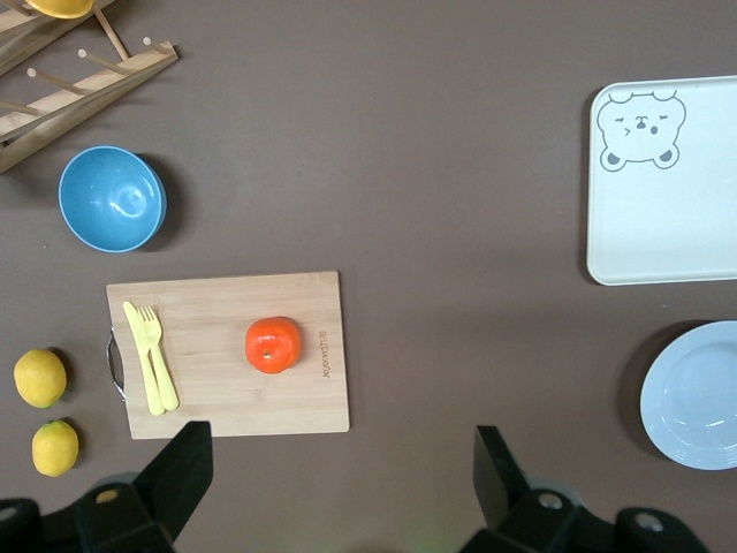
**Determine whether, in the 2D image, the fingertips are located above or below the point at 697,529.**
The fingertips appear above the point at 697,529 in the 2D image.

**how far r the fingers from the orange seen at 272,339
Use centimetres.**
It's 42.5 centimeters.

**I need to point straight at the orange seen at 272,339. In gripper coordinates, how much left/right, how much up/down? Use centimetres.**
The gripper should go 11.8 centimeters to the left and 4.8 centimeters down.

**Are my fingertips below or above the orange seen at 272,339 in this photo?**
The fingertips appear below the orange seen at 272,339 in the photo.

